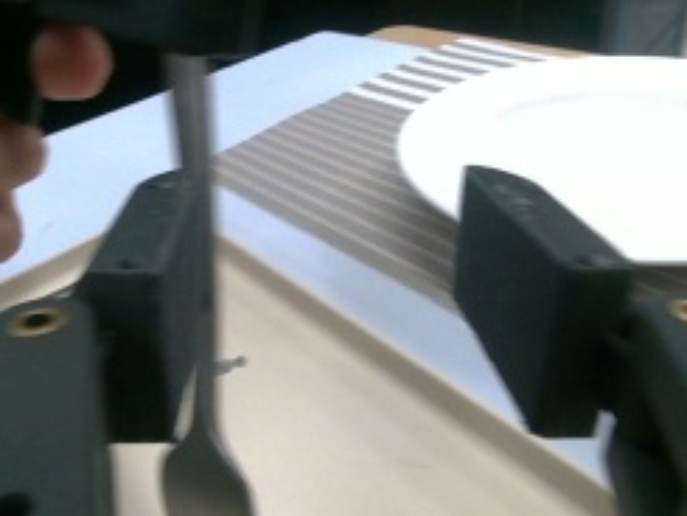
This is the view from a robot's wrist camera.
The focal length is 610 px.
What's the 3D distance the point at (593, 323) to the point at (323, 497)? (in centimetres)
14 cm

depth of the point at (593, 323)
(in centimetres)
8 cm

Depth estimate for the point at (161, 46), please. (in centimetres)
9 cm

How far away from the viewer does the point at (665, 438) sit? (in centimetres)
7 cm

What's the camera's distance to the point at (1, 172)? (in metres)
0.15 m

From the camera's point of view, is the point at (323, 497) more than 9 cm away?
Yes

